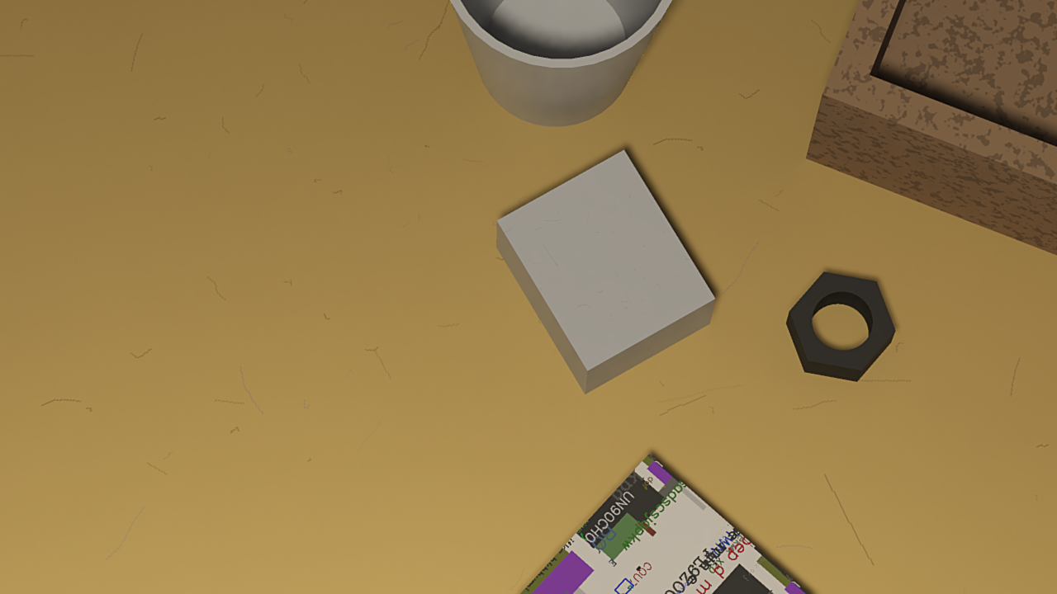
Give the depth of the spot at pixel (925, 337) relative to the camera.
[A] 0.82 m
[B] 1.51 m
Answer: B
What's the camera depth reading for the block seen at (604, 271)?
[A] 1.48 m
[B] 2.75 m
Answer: A
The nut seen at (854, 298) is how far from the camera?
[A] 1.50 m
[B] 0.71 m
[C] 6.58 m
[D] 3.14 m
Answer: A
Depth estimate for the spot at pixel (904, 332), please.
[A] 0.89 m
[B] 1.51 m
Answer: B
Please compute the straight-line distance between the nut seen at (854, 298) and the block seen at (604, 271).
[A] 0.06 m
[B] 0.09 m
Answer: B
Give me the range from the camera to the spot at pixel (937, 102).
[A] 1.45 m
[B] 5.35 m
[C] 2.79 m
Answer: A
